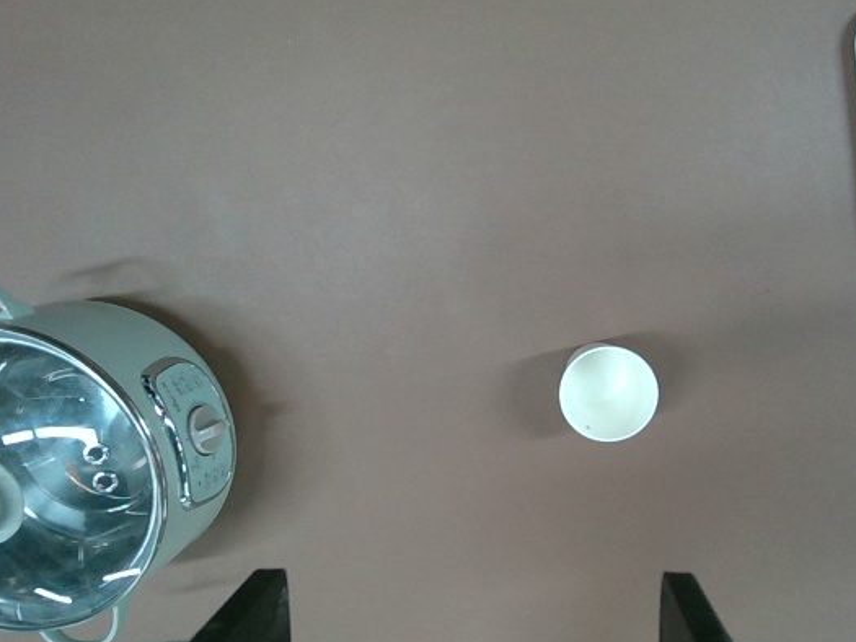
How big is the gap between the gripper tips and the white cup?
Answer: About 400 mm.
